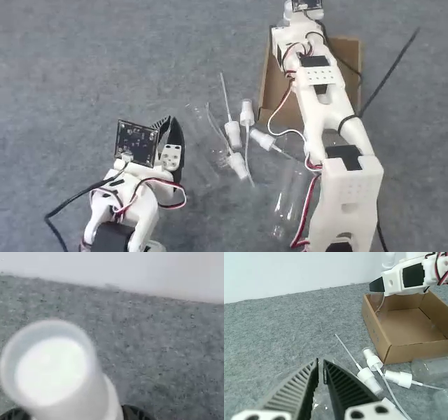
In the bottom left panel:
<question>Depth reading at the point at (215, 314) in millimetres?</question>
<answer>343</answer>
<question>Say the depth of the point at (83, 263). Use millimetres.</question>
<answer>316</answer>
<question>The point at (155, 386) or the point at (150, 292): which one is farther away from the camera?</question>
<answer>point at (150, 292)</answer>
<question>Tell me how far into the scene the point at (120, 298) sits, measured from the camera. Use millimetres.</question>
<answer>341</answer>
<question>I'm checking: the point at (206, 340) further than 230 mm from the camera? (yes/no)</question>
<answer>yes</answer>
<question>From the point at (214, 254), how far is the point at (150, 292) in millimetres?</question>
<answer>74</answer>
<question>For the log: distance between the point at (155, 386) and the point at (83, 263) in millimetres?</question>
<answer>143</answer>
